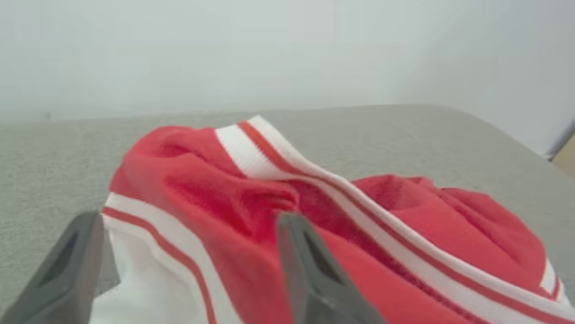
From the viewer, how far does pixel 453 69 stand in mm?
838

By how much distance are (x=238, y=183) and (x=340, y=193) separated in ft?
0.138

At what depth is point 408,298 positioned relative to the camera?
144mm

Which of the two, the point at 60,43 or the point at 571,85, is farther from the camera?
the point at 571,85

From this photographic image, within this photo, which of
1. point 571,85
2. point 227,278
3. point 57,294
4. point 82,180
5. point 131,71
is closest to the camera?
point 57,294

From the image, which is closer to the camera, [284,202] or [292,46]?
[284,202]

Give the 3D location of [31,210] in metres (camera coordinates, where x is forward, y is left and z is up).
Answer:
(0.231, 0.148, -0.028)

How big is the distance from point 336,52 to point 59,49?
0.386 meters

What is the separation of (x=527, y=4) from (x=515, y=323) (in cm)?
81.5

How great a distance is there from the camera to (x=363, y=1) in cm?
64.0

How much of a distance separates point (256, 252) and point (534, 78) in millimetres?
1019

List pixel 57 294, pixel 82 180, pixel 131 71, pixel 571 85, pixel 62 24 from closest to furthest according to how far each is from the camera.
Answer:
pixel 57 294 → pixel 82 180 → pixel 62 24 → pixel 131 71 → pixel 571 85

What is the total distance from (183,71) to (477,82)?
0.585m

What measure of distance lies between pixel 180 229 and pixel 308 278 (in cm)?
6.1

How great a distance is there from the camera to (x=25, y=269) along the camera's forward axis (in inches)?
7.70

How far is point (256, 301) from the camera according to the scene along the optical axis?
0.125 metres

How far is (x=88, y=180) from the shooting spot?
0.275 meters

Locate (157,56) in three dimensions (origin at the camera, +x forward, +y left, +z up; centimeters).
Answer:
(50.7, 15.1, 12.6)

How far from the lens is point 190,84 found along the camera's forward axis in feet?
1.820

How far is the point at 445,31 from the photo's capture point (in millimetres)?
769

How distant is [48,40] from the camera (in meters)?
0.423

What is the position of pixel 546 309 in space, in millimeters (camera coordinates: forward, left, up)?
(165, -83, -49)

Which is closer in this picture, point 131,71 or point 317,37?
point 131,71
